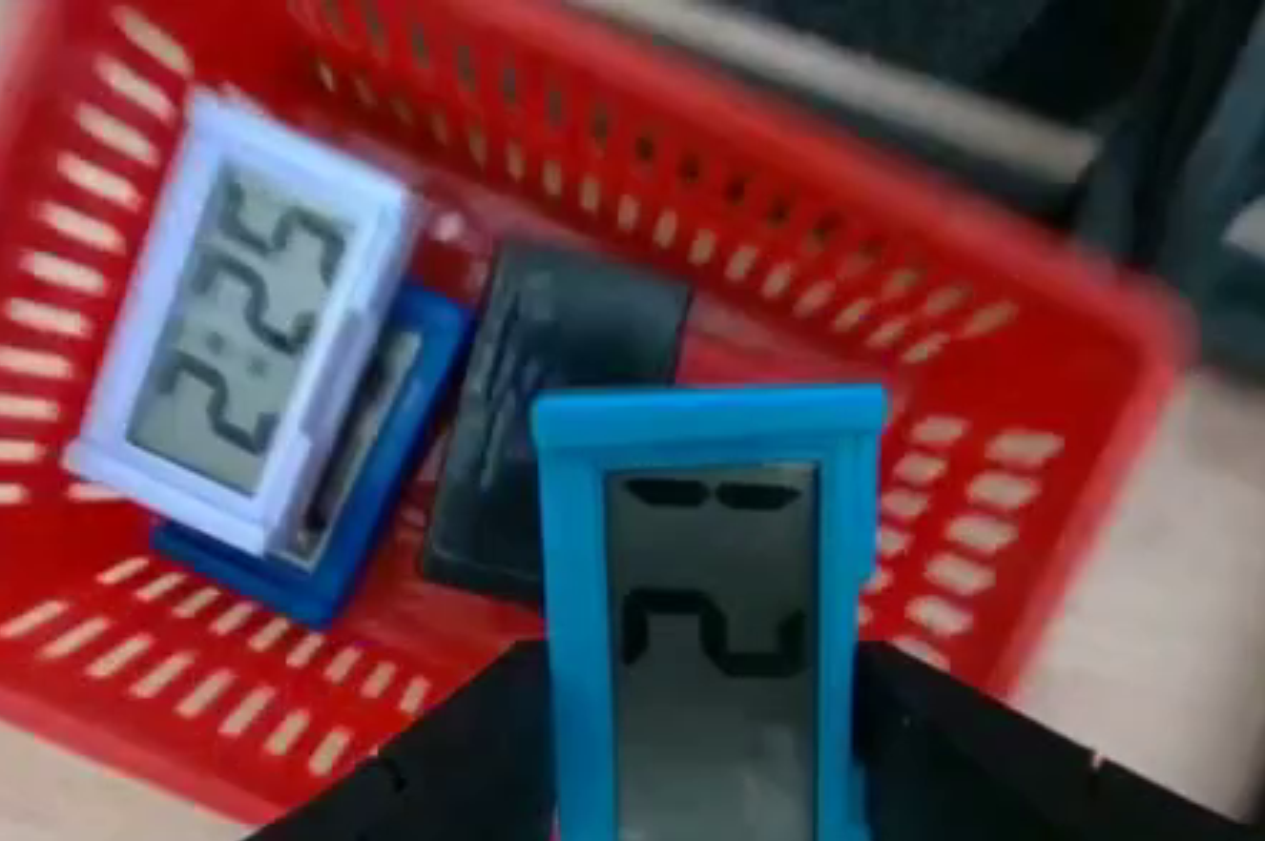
Suppose we store range-from-camera for the blue rectangle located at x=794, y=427 and the white digital clock located at x=284, y=218. Which gets the maximum of the two ranges, the blue rectangle or the white digital clock located at x=284, y=218?
the white digital clock
If the white digital clock located at x=284, y=218 had been mistakenly moved to exactly where the blue rectangle is, which way would it need to go back in the image, right or left?
left
Using screen coordinates where y increases downward, is the dy needed to move a cursor from the white digital clock located at x=284, y=218 to the blue rectangle negative or positive?
positive
Would 'it's to the left of the blue-framed digital clock located at x=705, y=482' be a correct hint for locating the white digital clock located at x=284, y=218 in this photo?
yes
